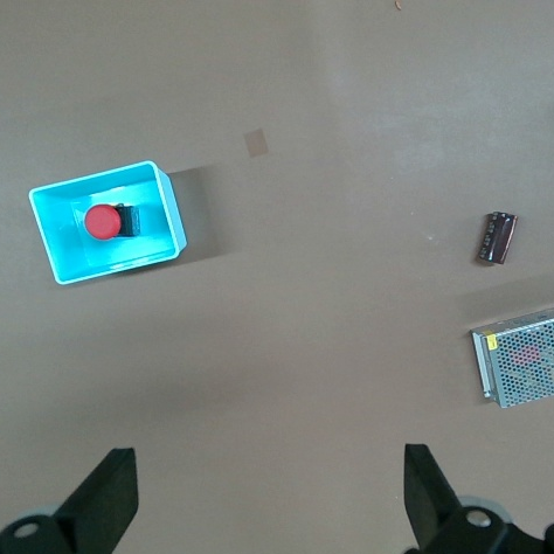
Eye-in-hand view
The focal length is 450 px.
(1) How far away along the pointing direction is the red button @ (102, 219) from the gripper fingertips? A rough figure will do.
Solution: About 33 centimeters
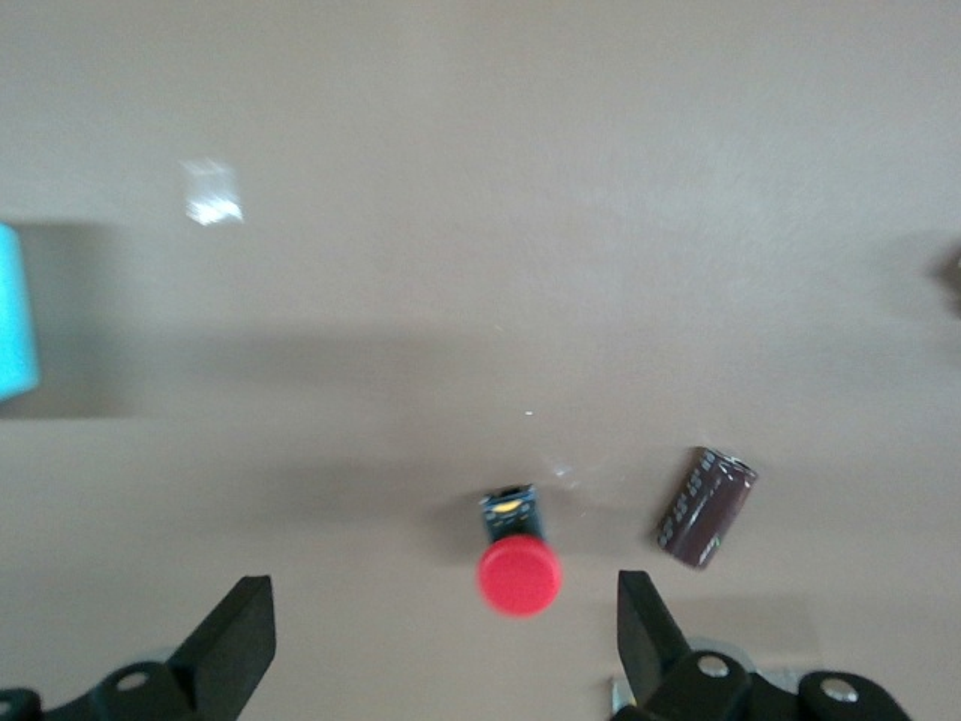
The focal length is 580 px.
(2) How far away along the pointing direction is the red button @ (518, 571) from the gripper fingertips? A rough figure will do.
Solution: About 10 centimeters
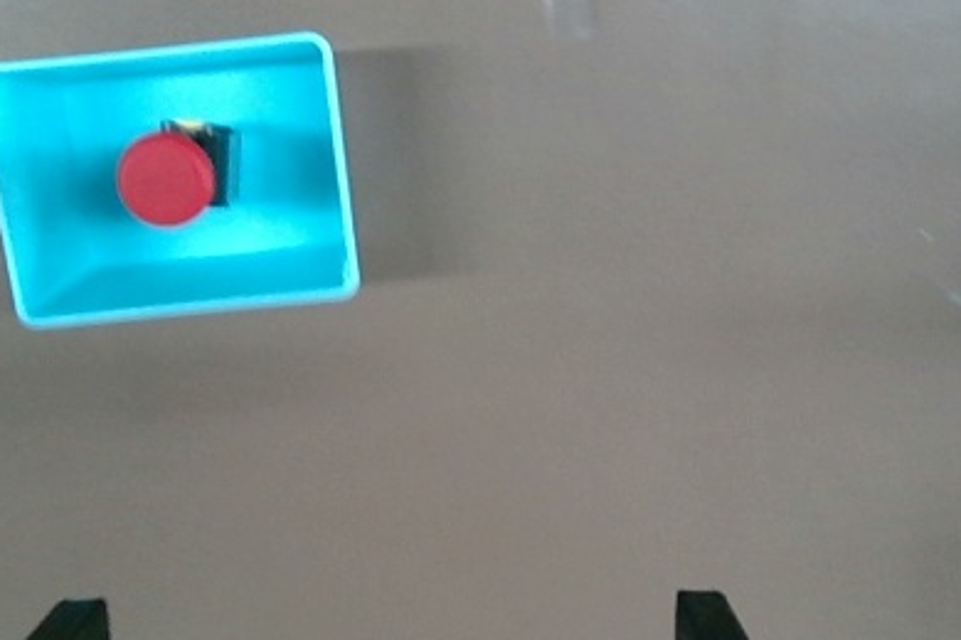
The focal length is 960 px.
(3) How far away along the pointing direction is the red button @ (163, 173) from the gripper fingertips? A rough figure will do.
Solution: About 22 centimeters
